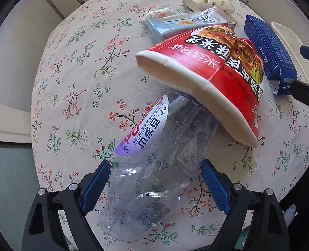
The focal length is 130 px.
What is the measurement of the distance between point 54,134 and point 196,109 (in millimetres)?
211

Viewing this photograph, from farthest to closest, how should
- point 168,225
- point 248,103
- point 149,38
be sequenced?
point 149,38 > point 168,225 > point 248,103

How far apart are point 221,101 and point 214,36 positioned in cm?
6.1

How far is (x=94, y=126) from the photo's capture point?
0.474 feet

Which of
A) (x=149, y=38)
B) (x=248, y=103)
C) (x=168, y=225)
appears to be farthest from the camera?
(x=149, y=38)

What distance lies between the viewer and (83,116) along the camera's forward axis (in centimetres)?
14.9

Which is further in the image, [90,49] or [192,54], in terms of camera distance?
[90,49]

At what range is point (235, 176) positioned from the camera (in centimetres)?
11.3

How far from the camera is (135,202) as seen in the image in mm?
125

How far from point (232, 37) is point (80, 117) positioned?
196 mm

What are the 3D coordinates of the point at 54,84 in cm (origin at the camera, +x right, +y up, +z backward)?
(-18.3, 7.6, -16.6)

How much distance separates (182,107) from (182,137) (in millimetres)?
31

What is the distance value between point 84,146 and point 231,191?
0.539 ft

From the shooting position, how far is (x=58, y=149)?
5.94 inches

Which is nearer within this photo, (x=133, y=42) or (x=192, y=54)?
(x=192, y=54)

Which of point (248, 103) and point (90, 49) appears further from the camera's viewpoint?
point (90, 49)

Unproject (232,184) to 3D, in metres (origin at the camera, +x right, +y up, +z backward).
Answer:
(0.055, -0.042, -0.069)

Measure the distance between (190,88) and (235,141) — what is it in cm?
9.0

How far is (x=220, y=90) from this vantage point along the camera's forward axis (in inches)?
2.51

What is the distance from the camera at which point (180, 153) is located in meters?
0.124

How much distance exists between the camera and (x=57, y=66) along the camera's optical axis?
173 mm

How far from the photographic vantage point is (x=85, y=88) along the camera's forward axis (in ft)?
0.502

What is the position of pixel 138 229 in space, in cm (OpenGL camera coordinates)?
(-2.2, -13.4, -12.0)
